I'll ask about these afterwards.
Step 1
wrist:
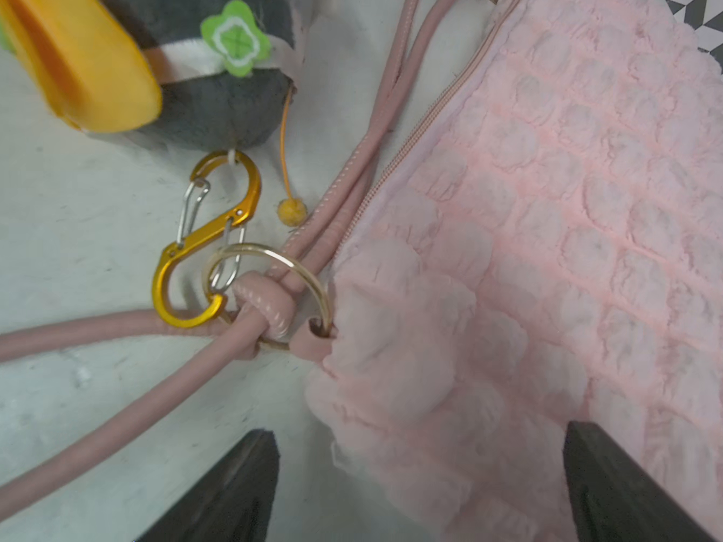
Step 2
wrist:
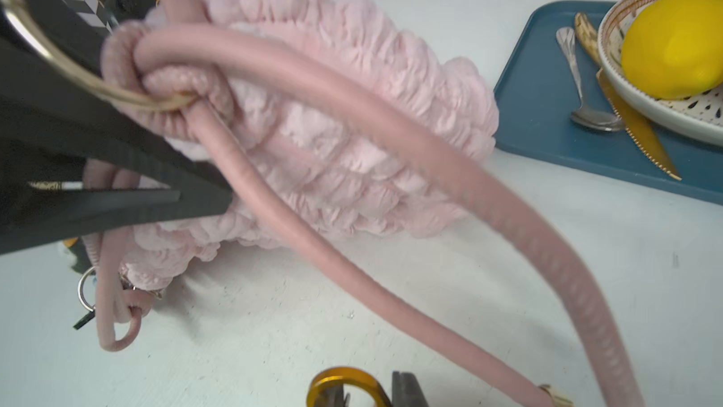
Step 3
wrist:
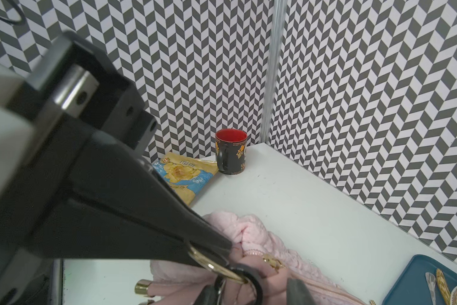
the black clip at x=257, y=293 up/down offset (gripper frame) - 0.7 inches down
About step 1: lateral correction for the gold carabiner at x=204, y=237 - left
